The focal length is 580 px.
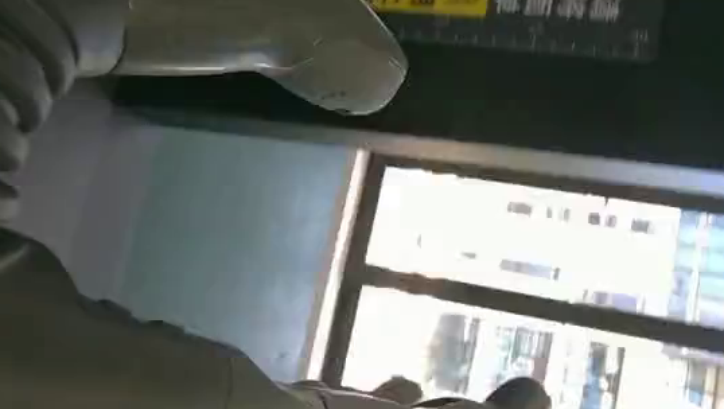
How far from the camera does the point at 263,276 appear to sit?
0.594 metres

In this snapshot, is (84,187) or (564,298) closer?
(84,187)

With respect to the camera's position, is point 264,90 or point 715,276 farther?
point 715,276

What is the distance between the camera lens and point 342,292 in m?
2.569

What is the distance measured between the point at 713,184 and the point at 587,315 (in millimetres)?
2202

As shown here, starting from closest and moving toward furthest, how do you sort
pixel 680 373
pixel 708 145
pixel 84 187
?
pixel 708 145 < pixel 84 187 < pixel 680 373

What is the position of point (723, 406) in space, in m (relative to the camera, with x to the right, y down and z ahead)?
(1.367, 0.766, 2.047)

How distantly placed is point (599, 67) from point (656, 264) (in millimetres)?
2290

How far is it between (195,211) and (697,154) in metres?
0.357

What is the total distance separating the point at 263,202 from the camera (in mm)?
573

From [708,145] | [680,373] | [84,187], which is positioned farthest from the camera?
[680,373]

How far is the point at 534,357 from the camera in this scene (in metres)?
2.307

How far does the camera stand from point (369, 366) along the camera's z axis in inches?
97.88

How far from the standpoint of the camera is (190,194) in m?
0.461

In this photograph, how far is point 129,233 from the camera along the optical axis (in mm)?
393

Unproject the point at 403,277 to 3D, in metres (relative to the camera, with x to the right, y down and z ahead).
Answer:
(0.186, 0.323, 2.542)

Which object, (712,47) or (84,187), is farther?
(84,187)

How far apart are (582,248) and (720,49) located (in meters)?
2.268

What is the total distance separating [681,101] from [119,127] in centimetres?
31.5

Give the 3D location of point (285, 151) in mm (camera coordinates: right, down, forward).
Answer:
(-75, -53, 605)

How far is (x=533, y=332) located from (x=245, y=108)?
222.9 cm

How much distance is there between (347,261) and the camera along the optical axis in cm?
261.8

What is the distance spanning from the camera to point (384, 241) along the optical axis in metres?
2.659
